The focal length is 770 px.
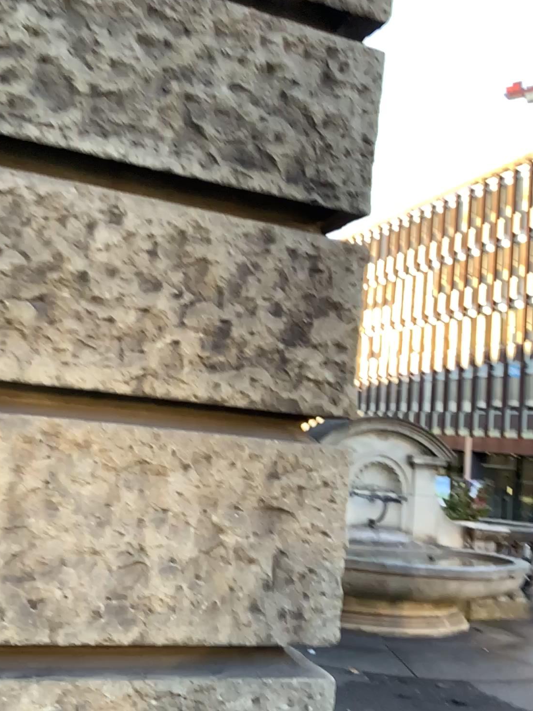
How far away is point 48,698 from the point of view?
155cm

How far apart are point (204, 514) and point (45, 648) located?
41cm

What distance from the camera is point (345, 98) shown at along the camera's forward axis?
76.0 inches

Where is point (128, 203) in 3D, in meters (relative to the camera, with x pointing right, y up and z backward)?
(-0.30, 0.34, -1.68)

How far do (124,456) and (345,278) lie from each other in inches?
26.5

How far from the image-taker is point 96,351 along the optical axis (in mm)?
1631

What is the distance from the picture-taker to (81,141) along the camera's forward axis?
1.65 meters

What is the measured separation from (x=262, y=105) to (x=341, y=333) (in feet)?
1.90

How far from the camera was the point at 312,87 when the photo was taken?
189 centimetres

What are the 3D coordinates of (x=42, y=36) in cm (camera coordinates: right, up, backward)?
(-49, 70, -163)

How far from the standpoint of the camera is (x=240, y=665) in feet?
5.66

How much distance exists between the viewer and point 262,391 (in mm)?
1759

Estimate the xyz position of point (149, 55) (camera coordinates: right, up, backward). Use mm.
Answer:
(-266, 687, -1724)

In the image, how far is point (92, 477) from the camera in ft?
5.27

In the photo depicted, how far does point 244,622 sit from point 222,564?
0.44 ft

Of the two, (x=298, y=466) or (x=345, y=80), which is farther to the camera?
(x=345, y=80)

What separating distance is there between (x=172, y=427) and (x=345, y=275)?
0.56 meters

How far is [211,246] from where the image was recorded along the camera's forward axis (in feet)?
5.73

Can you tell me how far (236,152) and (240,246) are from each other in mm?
224
